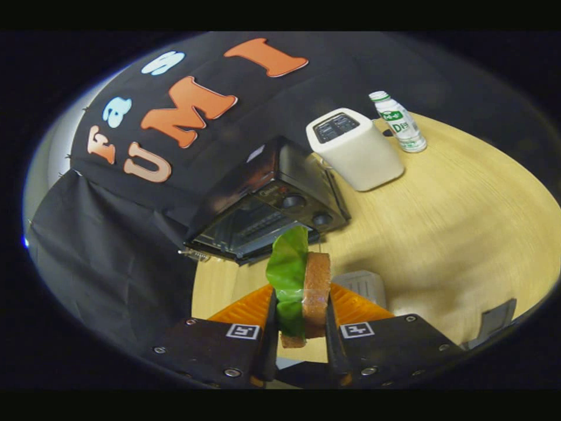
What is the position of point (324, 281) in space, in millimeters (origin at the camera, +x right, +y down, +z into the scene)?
(25, 48, 104)

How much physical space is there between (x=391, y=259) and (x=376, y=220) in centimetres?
8.7

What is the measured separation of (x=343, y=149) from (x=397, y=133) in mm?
148

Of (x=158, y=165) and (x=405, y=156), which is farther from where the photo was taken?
(x=158, y=165)

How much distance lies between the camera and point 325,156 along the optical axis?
30.3 cm

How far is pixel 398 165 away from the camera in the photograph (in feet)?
0.964

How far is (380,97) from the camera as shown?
258mm

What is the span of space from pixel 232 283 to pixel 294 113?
0.668 m

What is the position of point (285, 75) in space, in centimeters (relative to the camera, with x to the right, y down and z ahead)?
(-0.1, -48.4, 45.1)

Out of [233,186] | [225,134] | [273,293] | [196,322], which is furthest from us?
[225,134]

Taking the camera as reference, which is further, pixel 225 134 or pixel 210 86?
pixel 225 134

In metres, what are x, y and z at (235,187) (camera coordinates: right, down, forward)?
(-0.084, -0.049, 0.349)

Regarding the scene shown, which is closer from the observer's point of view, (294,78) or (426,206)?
(426,206)

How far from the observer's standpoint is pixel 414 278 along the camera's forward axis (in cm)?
20.1

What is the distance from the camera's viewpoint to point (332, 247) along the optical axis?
0.344 metres

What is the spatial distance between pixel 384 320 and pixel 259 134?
72.0cm

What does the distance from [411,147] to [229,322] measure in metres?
0.431

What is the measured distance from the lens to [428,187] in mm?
251

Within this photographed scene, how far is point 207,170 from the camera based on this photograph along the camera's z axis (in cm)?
82.6

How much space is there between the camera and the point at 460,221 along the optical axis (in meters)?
0.183

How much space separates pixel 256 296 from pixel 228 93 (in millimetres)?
660

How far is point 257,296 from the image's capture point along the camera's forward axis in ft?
0.372

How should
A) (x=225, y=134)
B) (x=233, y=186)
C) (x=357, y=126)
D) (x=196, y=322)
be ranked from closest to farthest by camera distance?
(x=196, y=322) < (x=357, y=126) < (x=233, y=186) < (x=225, y=134)
